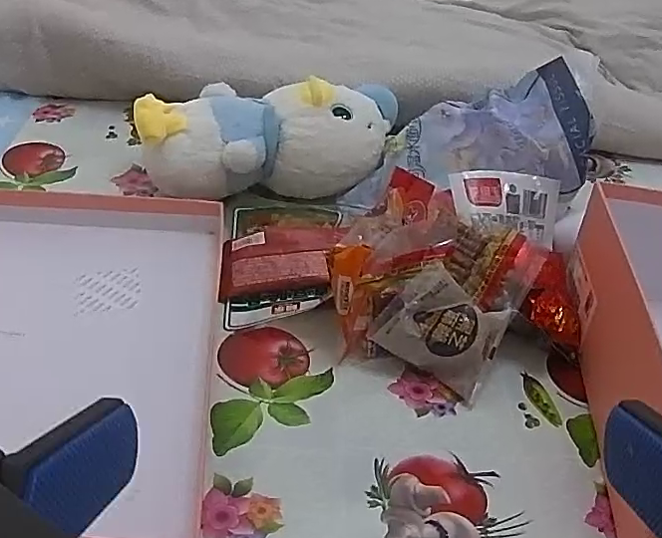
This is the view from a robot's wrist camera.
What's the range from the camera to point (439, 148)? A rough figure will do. approximately 70 cm
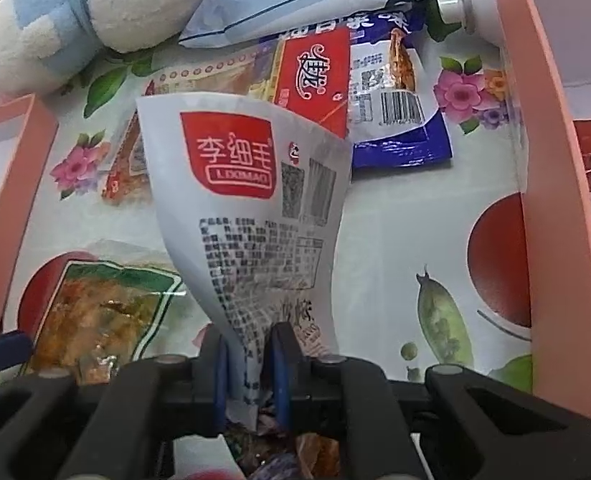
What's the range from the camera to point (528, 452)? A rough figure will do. approximately 6 cm
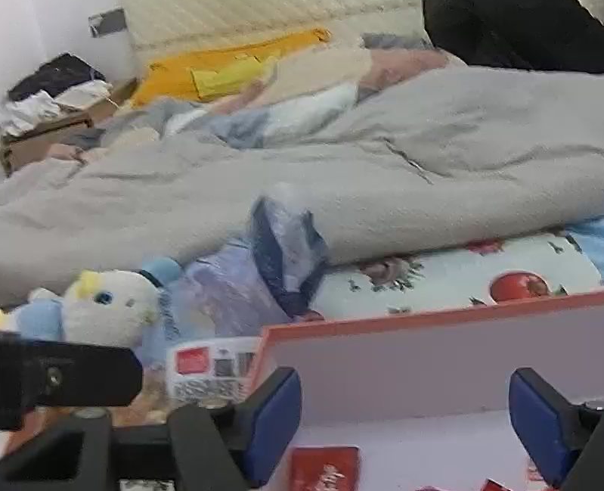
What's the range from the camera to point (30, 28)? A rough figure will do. approximately 205 cm
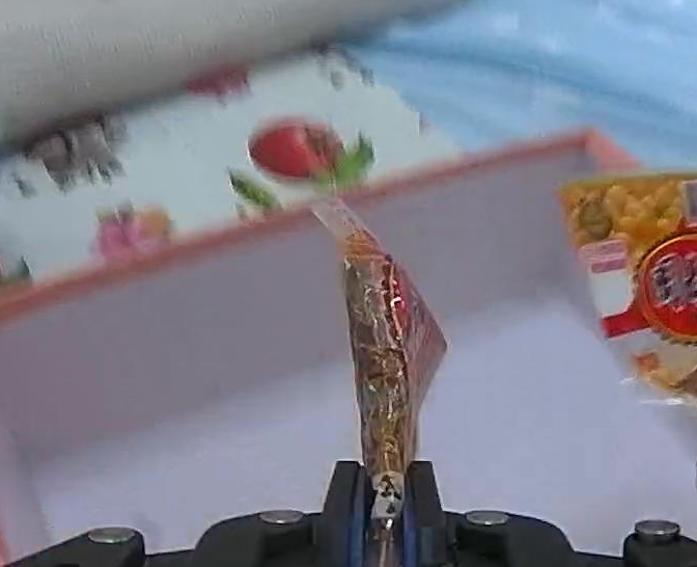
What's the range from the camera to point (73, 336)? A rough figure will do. approximately 32 cm
